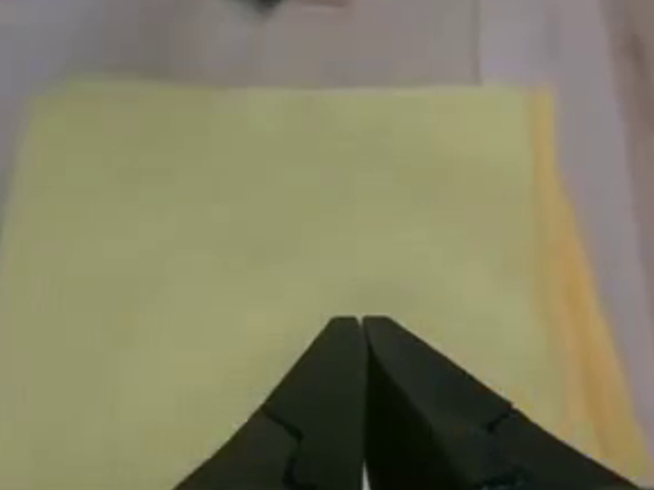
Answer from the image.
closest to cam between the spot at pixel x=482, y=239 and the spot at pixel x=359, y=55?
spot at pixel x=482, y=239
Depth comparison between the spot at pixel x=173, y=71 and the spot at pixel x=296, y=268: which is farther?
spot at pixel x=173, y=71
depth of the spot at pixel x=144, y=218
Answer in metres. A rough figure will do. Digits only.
0.20
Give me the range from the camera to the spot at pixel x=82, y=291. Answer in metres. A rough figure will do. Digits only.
0.19
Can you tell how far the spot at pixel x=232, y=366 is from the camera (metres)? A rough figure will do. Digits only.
0.18
